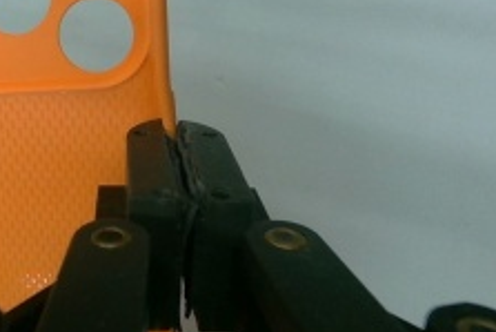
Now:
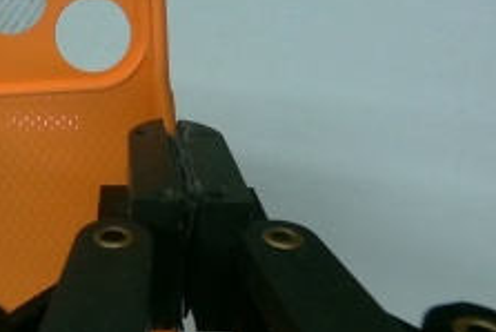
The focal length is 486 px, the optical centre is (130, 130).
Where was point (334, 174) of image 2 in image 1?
[365, 19]
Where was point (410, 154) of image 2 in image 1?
out of view
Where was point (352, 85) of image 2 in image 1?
out of view
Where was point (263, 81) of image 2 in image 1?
out of view
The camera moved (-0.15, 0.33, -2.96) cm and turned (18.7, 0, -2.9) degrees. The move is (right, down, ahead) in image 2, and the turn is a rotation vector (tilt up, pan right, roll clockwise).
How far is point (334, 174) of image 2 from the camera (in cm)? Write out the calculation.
In image 1: (365, 19)
Lens distortion: small
With the camera's turn undone = (365, 19) rotated by (-18.7, 0, 2.9) degrees = (362, 191)
Parallax in x = 362 - 334 = 28 px
Pixels from centre = 362 - 130 = 232 px
Depth = (focal length * move right - pixels from centre * move ahead) / parallax = (486 * (-0.15) - 232 * (-2.96)) / 28 = (-72.9 - (-686.72)) / 28 = 613.82 / 28 = 21.9 cm
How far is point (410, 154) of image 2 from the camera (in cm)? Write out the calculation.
In image 1: out of view, so can't triangulate
Estimated depth: about 21.2 cm
